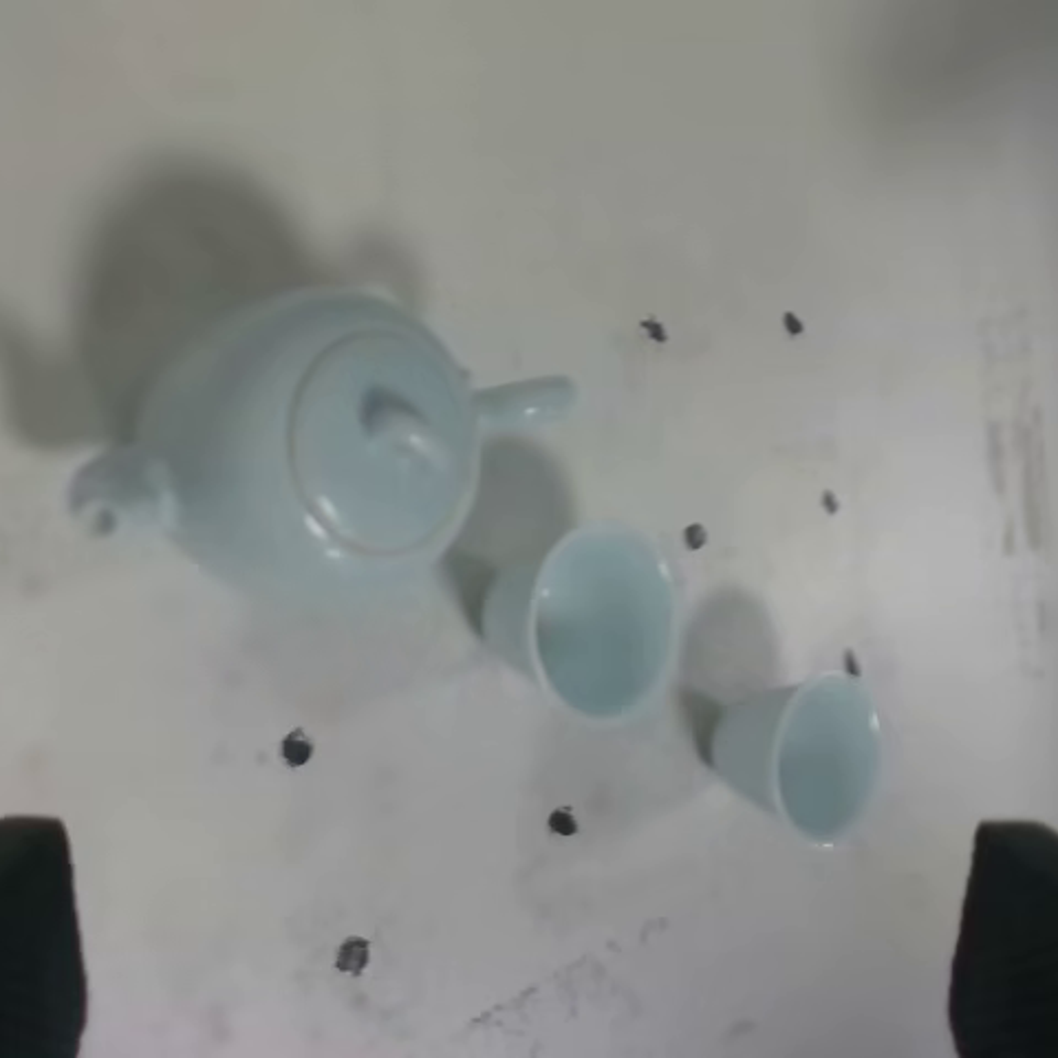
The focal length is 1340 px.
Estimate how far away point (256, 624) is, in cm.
34.8
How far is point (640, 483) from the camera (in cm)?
44.1
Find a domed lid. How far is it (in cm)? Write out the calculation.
Location: (384, 419)
Endpoints: (382, 325), (382, 554)
Size in the image = 554 - 325 = 229 px
Actual size ≈ 4.9 cm
Distance from the camera = focal length * actual size / size in the image = 1340 * 4.9 / 229 = 28.7 cm
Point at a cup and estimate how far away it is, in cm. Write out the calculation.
Location: (796, 748)
Endpoints: (763, 806), (849, 678)
Size in the image = sqrt((849 - 763)^2 + (806 - 678)^2) = 154 px
Actual size ≈ 5.4 cm
Distance from the camera = focal length * actual size / size in the image = 1340 * 5.4 / 154 = 47.0 cm
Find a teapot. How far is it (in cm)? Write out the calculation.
Location: (300, 450)
Endpoints: (260, 587), (383, 299)
Size in the image = sqrt((383 - 260)^2 + (587 - 299)^2) = 313 px
Actual size ≈ 6.8 cm
Distance from the camera = focal length * actual size / size in the image = 1340 * 6.8 / 313 = 29.1 cm
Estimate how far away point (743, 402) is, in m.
0.475
